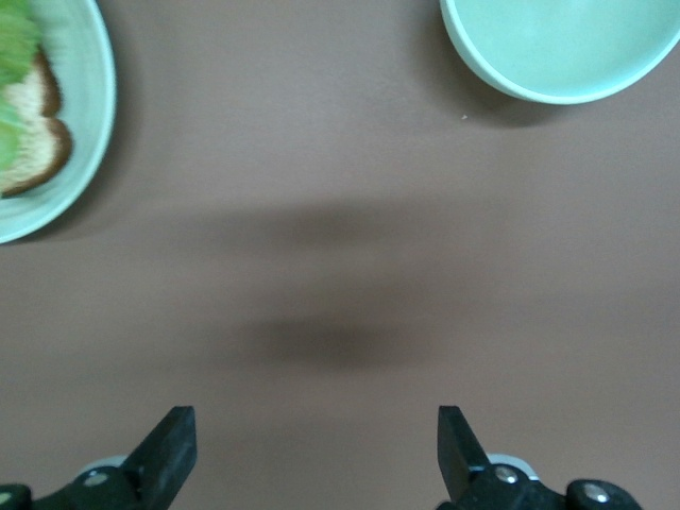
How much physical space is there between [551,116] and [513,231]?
7.8 centimetres

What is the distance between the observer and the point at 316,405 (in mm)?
304

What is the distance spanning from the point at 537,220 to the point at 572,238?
29 millimetres

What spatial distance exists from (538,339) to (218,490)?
0.27 m

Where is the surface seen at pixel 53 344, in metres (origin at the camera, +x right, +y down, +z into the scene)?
(-0.201, 0.059, 0.283)

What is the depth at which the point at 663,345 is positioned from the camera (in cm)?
30.7

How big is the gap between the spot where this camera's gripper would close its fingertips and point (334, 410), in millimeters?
150

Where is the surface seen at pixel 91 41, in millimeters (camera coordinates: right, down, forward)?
(-143, -124, 233)

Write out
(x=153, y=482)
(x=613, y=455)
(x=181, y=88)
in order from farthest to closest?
(x=613, y=455) > (x=181, y=88) > (x=153, y=482)

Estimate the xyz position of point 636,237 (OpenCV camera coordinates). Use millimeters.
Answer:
(206, -16, 287)

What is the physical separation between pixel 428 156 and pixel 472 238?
6.3cm

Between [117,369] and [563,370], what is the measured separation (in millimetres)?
326

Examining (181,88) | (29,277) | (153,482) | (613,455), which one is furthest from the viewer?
(613,455)

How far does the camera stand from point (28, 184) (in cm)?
23.9

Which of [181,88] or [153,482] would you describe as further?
[181,88]

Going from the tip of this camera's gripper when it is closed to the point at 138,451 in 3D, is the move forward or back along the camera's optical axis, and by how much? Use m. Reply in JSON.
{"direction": "back", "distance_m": 0.046}

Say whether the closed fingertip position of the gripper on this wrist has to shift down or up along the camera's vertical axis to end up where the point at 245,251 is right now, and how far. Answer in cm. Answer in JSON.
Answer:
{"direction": "up", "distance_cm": 6.8}

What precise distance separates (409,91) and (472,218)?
0.09 m

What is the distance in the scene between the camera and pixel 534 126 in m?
0.27

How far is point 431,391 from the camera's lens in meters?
0.31

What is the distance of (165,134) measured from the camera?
25.6 centimetres

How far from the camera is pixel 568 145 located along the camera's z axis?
0.887 feet

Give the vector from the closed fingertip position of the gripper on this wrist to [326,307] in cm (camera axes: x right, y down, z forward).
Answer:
(-0.1, -2.9, 12.3)

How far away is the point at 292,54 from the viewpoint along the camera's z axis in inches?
9.82

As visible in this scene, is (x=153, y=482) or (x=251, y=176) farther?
(x=251, y=176)

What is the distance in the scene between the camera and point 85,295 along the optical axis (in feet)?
0.91

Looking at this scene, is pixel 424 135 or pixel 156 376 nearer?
pixel 424 135
